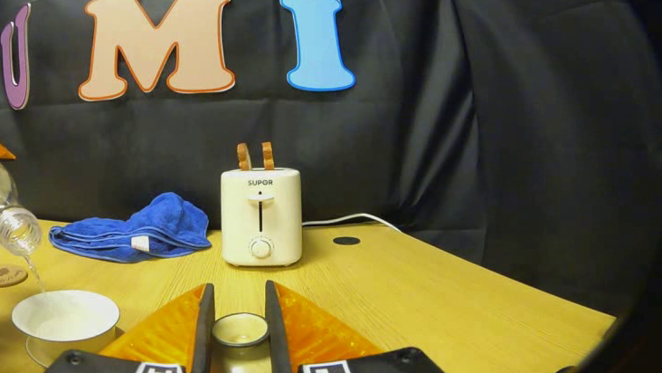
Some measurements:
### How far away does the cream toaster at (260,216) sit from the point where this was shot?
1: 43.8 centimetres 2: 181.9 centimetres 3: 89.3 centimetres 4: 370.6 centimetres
1

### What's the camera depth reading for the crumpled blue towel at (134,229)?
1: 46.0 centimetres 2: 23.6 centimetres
1

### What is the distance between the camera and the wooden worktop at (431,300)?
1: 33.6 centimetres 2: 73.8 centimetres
1

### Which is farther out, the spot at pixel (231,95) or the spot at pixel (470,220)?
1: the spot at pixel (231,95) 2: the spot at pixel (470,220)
2

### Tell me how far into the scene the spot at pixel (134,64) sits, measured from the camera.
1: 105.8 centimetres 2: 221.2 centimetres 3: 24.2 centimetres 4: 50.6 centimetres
4

